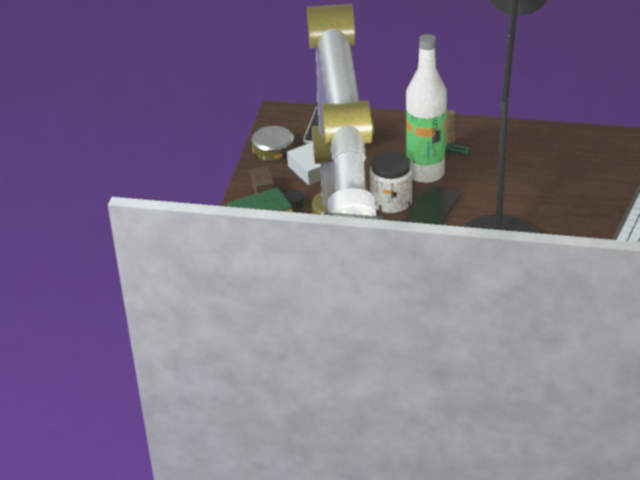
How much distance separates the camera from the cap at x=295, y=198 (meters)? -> 2.59 metres.
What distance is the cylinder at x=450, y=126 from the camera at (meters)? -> 2.70 metres.
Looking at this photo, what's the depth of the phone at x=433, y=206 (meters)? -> 2.57 metres.
